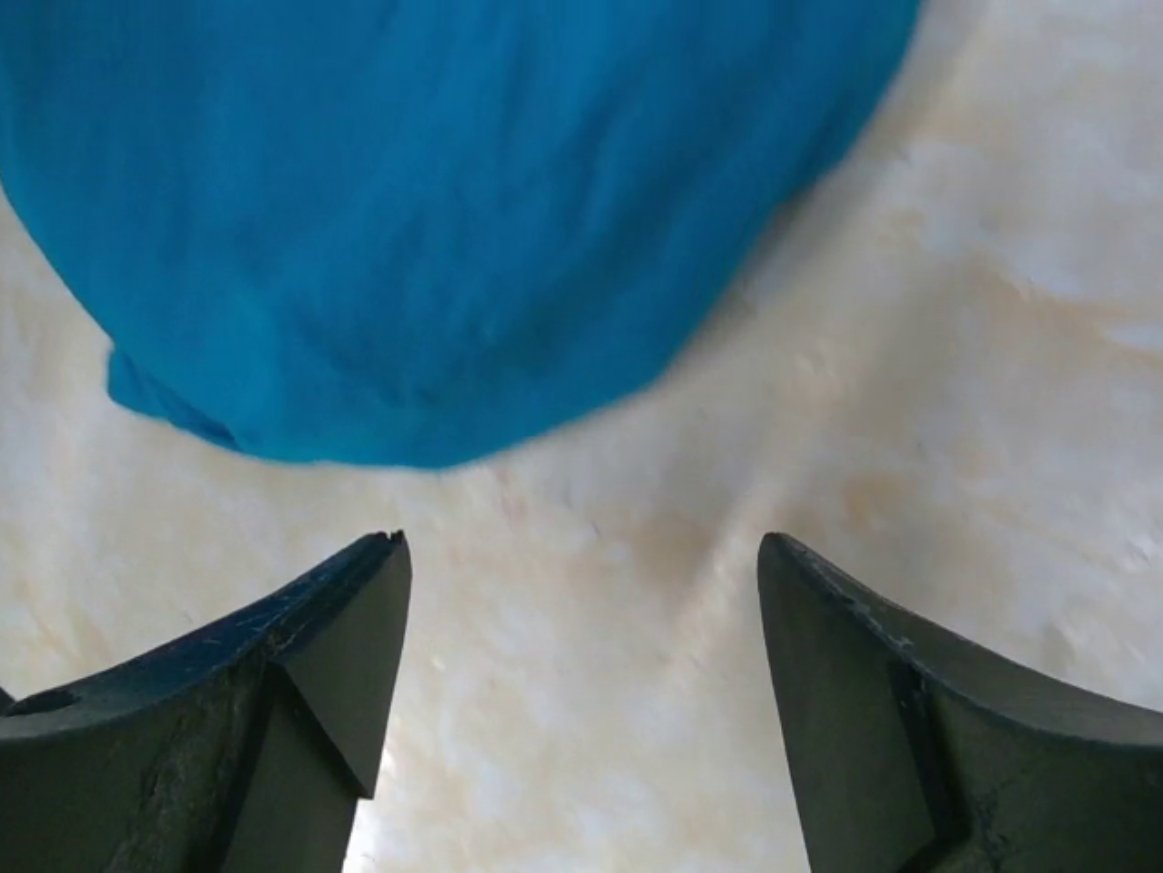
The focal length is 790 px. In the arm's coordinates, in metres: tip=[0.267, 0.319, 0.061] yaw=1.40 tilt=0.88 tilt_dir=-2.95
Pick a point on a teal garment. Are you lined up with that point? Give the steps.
Teal garment: at (397, 213)
Going straight down, the gripper lands at: (653, 517)
Error right in the picture ~ -0.033 m
Error up in the picture ~ 0.063 m
Picture right, in the arm's axes = (cos(yaw), sin(yaw)) = (cos(1.40), sin(1.40)) = (0.170, 0.985)
Picture up, in the arm's axes = (-sin(yaw), cos(yaw)) = (-0.985, 0.170)
Move = error right * picture right + error up * picture up = -0.033 * (0.170, 0.985) + 0.063 * (-0.985, 0.170) = (-0.068, -0.022) m
Goal = tip + move = (0.267, 0.319) + (-0.068, -0.022) = (0.199, 0.297) m
Length of the move = sqrt((-0.068)**2 + (-0.022)**2) = 0.071 m
Lined up (within 0.02 m)? 0.071 >= 0.02, so no
